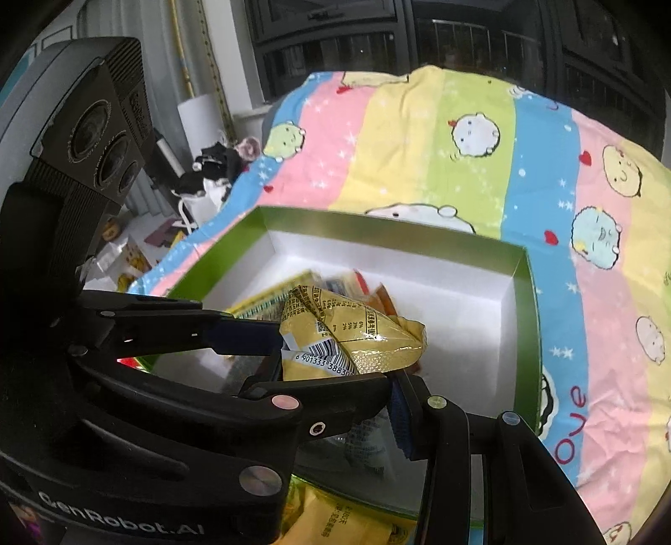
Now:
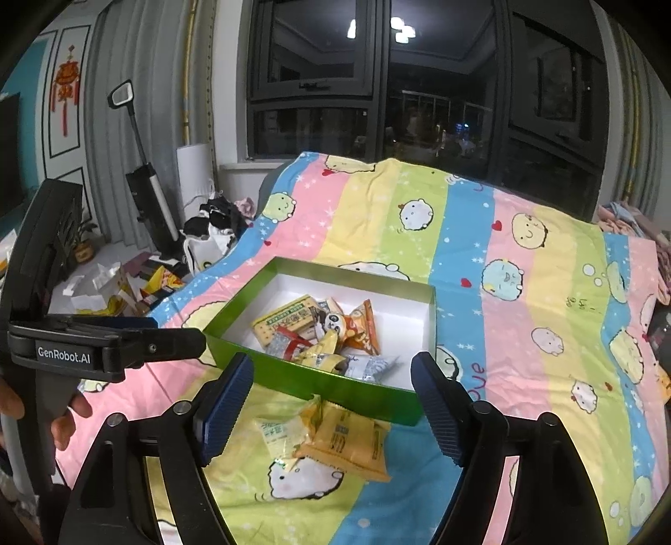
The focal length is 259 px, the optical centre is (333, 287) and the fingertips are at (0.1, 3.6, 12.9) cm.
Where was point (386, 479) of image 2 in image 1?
out of view
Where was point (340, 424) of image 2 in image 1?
[324, 537]
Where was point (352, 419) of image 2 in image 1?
[348, 527]
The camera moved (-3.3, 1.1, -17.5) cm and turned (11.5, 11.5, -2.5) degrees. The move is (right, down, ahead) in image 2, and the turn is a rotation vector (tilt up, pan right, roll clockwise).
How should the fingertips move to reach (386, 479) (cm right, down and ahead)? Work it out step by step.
Match in image 1: out of view, so can't triangulate
Depth: about 17.6 cm
Right of the camera: about 4.7 cm
Down from the camera: about 16.8 cm
From the fingertips = (right, down, depth) - fingertips = (4.7, 16.8, 17.6) - (0.1, 3.6, 12.9) = (4.6, 13.2, 4.7) cm
Between the fingers? no
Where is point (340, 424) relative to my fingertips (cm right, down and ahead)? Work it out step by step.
Match in image 1: (324, 537)
Lens distortion: too large to triangulate
Depth: about 22.8 cm
Right of the camera: about 0.7 cm
Down from the camera: about 13.4 cm
From the fingertips = (right, down, depth) - fingertips = (0.7, 13.4, 22.8) - (0.1, 3.6, 12.9) = (0.6, 9.8, 9.9) cm
Between the fingers? no
